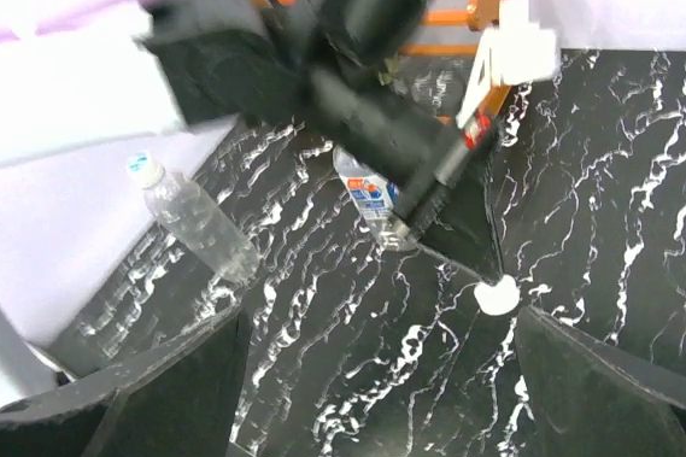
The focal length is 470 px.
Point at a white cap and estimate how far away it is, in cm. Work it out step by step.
Location: (144, 168)
Edges: (131, 156), (157, 183)
Size in the image = √((157 - 131)² + (183 - 156)²) = 37 px
Actual size ≈ 4.1 cm
Depth = focal length × actual size / size in the image = 470 × 4.1 / 37 = 52.1 cm
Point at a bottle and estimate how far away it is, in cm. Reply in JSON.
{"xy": [181, 206], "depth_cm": 54.5}
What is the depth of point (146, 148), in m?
0.831
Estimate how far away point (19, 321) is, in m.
0.731
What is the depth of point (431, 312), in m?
0.534
